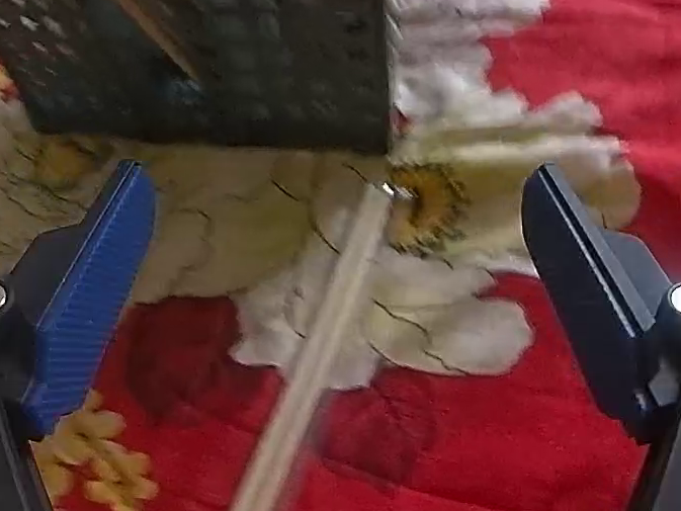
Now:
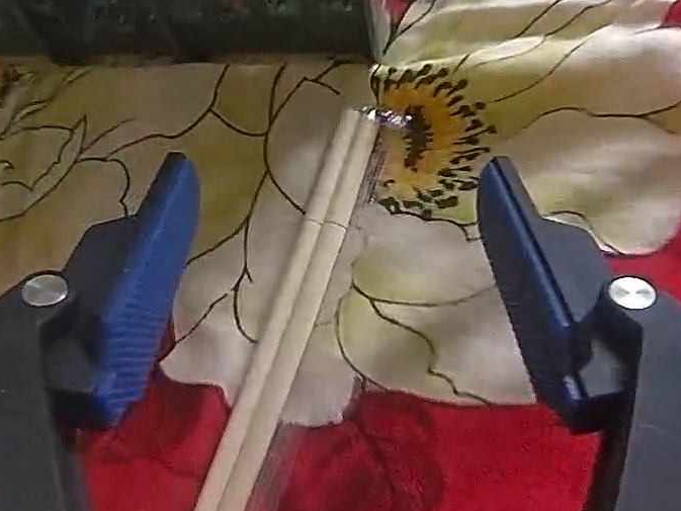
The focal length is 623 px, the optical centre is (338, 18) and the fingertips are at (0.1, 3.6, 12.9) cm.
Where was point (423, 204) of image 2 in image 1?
[420, 247]
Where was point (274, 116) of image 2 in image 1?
[317, 188]
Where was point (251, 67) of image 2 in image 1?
[300, 153]
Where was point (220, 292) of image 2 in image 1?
[275, 304]
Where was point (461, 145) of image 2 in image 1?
[446, 210]
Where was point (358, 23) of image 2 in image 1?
[381, 129]
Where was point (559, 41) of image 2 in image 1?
[516, 147]
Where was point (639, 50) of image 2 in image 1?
[570, 151]
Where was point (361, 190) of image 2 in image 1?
[378, 238]
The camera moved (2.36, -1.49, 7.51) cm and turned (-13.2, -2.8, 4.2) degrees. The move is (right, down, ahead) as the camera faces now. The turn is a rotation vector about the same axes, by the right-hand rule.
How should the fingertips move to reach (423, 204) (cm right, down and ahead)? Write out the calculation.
Match in image 1: (420, 247)
Lens distortion: too large to triangulate
Depth by eye ≈ 14.2 cm
Right of the camera ≈ 2.0 cm
Down from the camera ≈ 4.4 cm
Offset = (right, down, depth) − fingertips = (2.0, 4.4, 14.2) − (0.1, 3.6, 12.9) = (1.9, 0.8, 1.3) cm
Would the fingertips close on that exact spot? maybe
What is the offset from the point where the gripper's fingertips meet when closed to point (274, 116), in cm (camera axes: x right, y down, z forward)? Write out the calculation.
Match in image 1: (317, 188)
Lens distortion: small
With the camera's turn undone = (317, 188) rotated by (13.2, 2.8, -4.2) degrees = (355, 40)
Shift in x = 355 − 274 = 81 px
Pixels from centre = 355 − 338 = 17 px
Depth = (focal length × move right − pixels from centre × move ahead) / shift = (623 × 2.36 − 17 × 7.51) / 81 = (1470.28 − 127.67) / 81 = 1342.61 / 81 = 16.6 cm
Right of the camera = (x − centre x) × depth / focal length = (274 − 338) × 16.6 / 623 = -1.7 cm
Down from the camera = (y − centre y) × depth / focal length = (116 − 18) × 16.6 / 623 = 2.6 cm
Offset = (right, down, depth) − fingertips = (-1.7, 2.6, 16.6) − (0.1, 3.6, 12.9) = (-1.8, -1.0, 3.7) cm
Would the fingertips close on that exact spot? no
